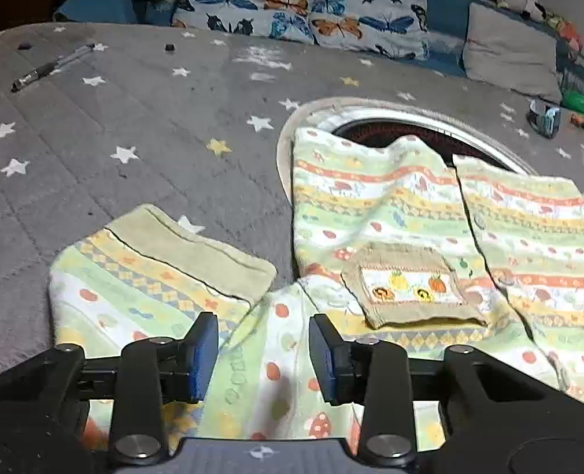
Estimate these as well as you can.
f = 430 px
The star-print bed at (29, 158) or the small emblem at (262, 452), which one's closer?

The small emblem

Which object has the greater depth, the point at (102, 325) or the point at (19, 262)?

The point at (19, 262)

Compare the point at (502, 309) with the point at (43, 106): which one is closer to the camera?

The point at (502, 309)

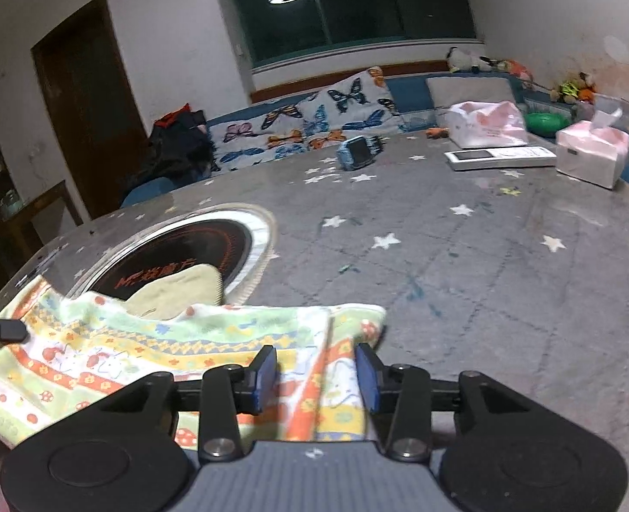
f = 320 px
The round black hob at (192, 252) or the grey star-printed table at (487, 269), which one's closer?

The grey star-printed table

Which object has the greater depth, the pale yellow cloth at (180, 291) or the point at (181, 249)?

The point at (181, 249)

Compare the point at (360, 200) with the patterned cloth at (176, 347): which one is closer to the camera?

The patterned cloth at (176, 347)

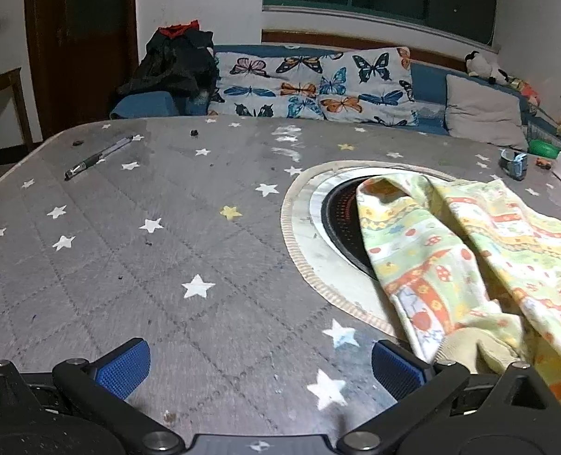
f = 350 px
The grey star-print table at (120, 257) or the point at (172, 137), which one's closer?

The grey star-print table at (120, 257)

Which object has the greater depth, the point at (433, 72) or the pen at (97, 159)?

The point at (433, 72)

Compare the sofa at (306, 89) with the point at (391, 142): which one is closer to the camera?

The point at (391, 142)

